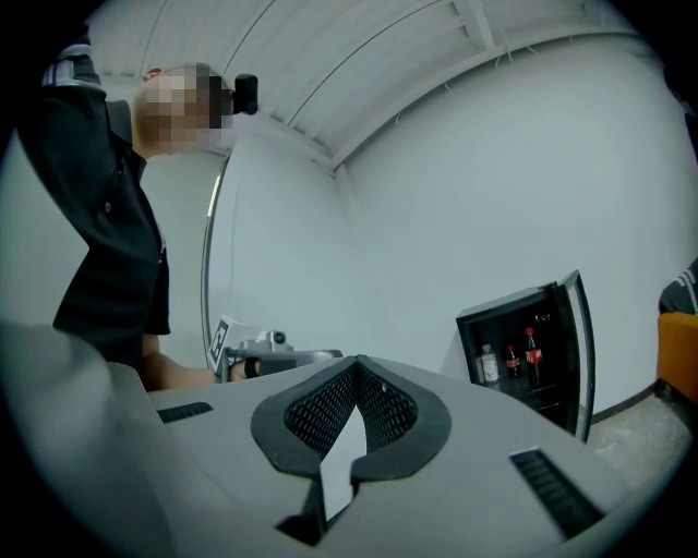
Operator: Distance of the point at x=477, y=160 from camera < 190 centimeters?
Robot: Yes
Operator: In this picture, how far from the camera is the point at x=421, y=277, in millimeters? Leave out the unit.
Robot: 1030
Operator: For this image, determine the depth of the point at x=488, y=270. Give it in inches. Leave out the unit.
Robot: 30.7
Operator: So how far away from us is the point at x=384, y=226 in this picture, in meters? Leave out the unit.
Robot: 1.239
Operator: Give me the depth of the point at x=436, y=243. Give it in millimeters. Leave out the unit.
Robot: 985
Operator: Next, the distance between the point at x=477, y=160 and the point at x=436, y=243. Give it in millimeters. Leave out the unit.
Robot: 659
